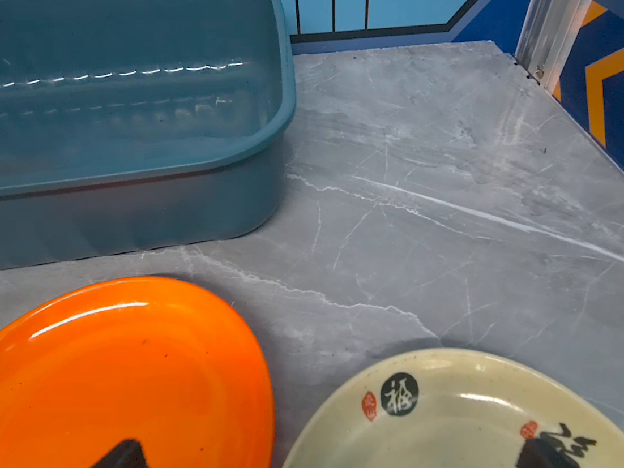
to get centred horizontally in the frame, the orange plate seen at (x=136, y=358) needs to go right.
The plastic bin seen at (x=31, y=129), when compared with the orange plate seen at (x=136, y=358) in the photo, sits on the left.
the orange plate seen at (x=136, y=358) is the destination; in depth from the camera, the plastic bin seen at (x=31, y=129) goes closer
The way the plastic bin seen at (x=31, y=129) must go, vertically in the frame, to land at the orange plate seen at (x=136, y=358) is down.
